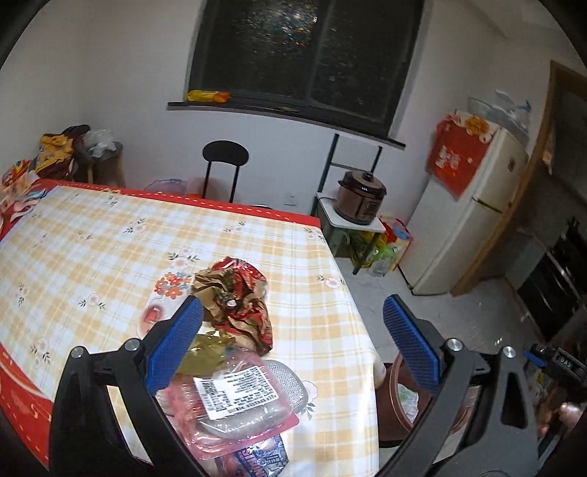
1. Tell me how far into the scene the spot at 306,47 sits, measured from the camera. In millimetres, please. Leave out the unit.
1032
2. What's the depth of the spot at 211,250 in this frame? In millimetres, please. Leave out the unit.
475
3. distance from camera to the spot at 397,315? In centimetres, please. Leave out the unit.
9.3
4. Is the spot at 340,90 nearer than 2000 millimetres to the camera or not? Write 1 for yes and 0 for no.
1
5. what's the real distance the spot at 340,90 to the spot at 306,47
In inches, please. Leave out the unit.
14.9
